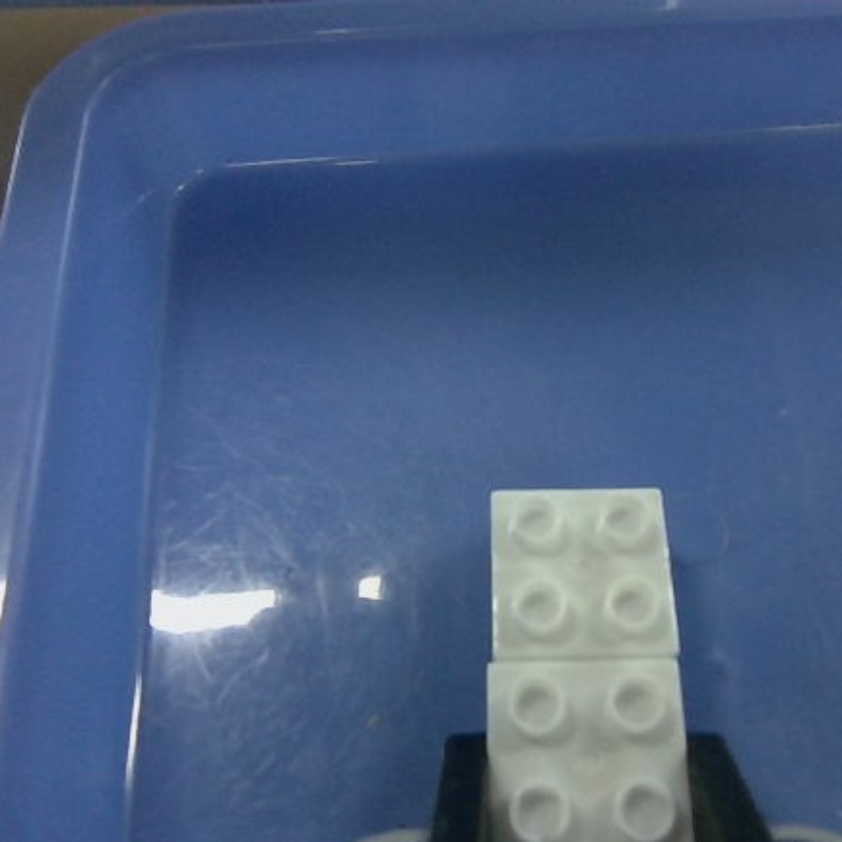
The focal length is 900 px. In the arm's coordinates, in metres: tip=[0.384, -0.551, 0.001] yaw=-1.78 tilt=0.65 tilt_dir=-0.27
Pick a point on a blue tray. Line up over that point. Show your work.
Blue tray: pixel (348, 270)
Going straight down, the gripper lands at: (586, 796)
Error right in the picture ≈ -0.052 m
Error up in the picture ≈ 0.122 m
Picture right, in the arm's axes = (cos(yaw), sin(yaw)) = (cos(-1.78), sin(-1.78)) = (-0.208, -0.978)
Picture up, in the arm's axes = (-sin(yaw), cos(yaw)) = (0.978, -0.208)
Move = error right * picture right + error up * picture up = -0.052 * (-0.208, -0.978) + 0.122 * (0.978, -0.208) = (0.130, 0.025) m
Goal = tip + move = (0.384, -0.551) + (0.130, 0.025) = (0.514, -0.526) m
Distance to move = sqrt(0.130^2 + 0.025^2) = 0.132 m
Already lined up (within 0.02 m)? 0.132 >= 0.02, so no
